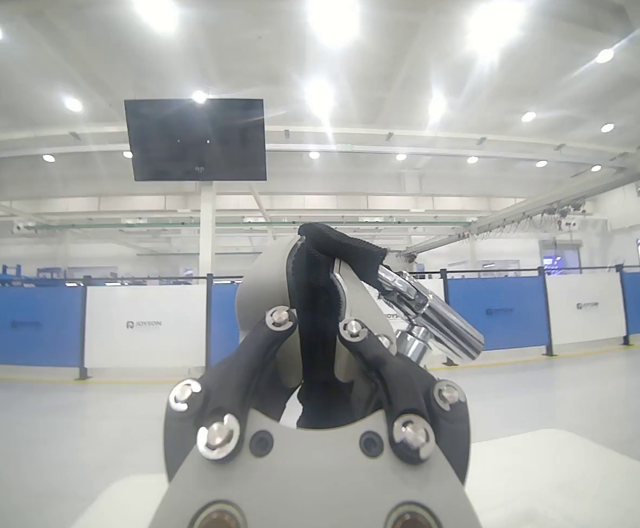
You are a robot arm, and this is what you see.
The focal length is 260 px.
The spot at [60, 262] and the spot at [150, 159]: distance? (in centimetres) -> Approx. 390.8 cm
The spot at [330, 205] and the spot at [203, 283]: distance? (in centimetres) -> Approx. 374.8 cm
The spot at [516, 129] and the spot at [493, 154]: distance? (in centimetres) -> Approx. 58.4 cm
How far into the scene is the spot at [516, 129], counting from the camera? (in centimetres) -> Approx. 475.9 cm
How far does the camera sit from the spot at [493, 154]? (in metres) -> Approx. 4.959 m
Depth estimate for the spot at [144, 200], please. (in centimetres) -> Approx. 514.4 cm
